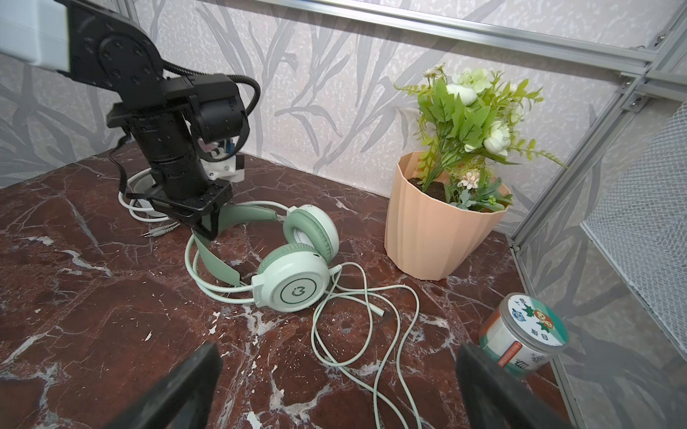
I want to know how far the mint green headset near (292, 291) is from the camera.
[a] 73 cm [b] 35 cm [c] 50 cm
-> b
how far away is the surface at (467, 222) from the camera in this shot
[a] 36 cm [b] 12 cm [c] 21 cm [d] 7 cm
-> a
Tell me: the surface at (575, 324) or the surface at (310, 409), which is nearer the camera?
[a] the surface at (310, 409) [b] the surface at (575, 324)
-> a
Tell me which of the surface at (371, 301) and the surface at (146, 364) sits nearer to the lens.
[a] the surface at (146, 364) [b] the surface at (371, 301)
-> a
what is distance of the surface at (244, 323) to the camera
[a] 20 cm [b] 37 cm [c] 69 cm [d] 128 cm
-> b
